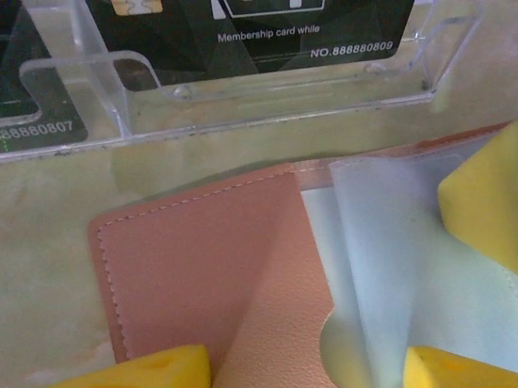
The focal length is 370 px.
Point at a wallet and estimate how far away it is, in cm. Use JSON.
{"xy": [214, 266], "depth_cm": 10.4}
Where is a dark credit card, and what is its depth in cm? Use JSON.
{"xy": [193, 40], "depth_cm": 9.9}
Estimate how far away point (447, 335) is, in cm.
10.4
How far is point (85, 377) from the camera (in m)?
0.071
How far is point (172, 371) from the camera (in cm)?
7.5
